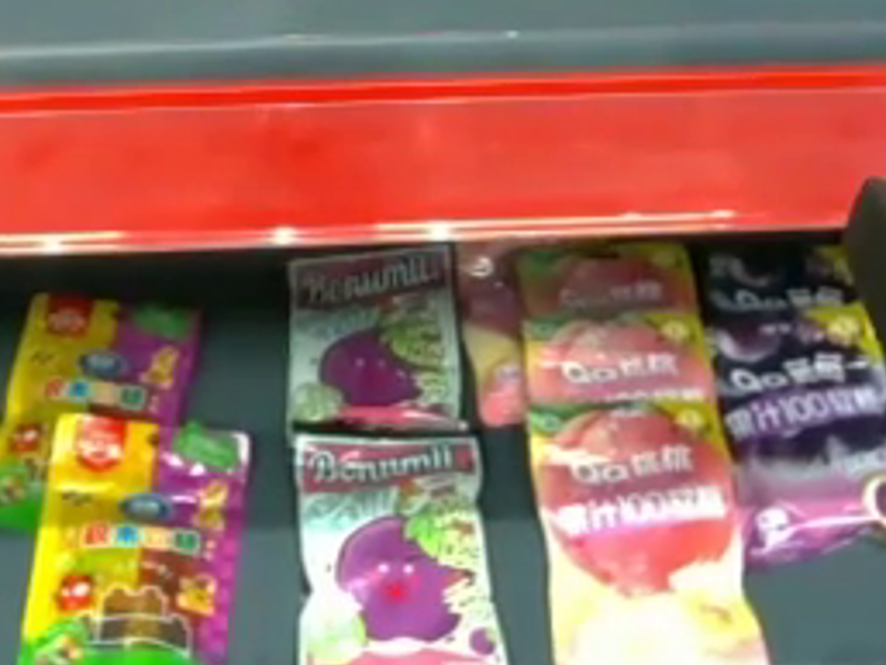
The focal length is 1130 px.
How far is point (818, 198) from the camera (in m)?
0.277
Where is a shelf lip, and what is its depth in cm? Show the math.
Position in the image: (249, 163)
Endpoints: (335, 83), (340, 241)
Span in pixels = sqrt((340 - 335)**2 + (241 - 83)**2) = 158 px
Real span ~ 3.9 cm
Distance from the camera = focal length * real span / span in pixels = 1130 * 3.9 / 158 = 27.9 cm
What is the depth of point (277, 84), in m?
0.264
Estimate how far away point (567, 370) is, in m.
0.682
